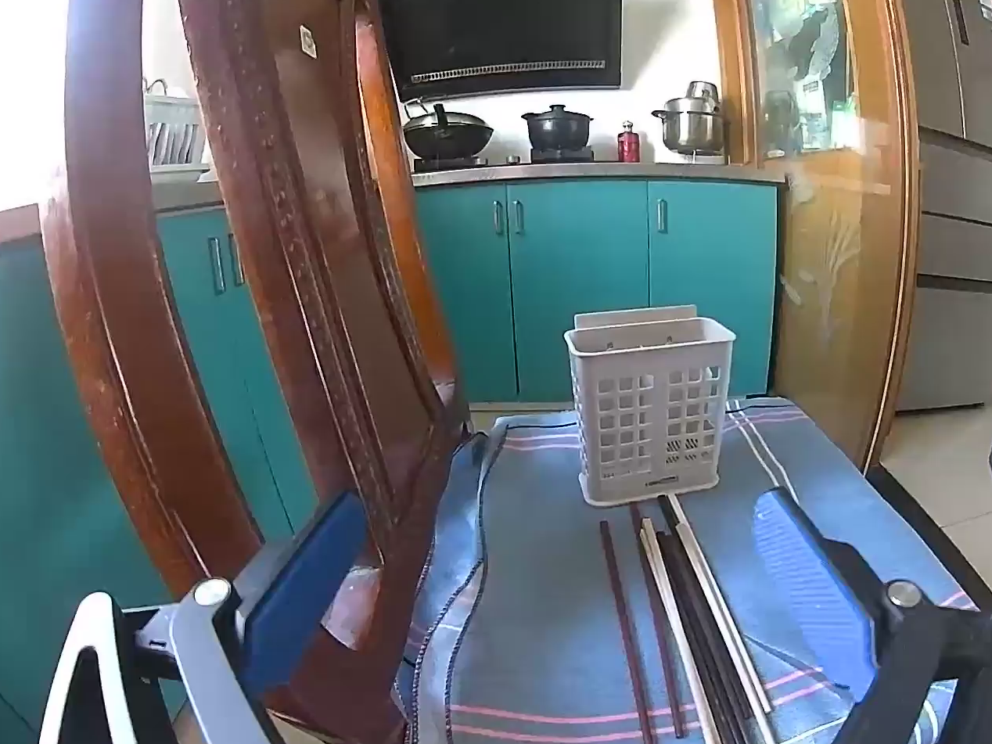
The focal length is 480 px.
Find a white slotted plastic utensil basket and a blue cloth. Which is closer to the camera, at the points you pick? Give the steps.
White slotted plastic utensil basket: pixel (648, 371), depth ≈ 38.0 cm
Blue cloth: pixel (522, 731), depth ≈ 20.1 cm
Compare the depths: 20.1 < 38.0
Closer to the camera: blue cloth
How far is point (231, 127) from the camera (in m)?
0.165
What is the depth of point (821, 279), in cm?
111.2
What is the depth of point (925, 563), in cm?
25.7
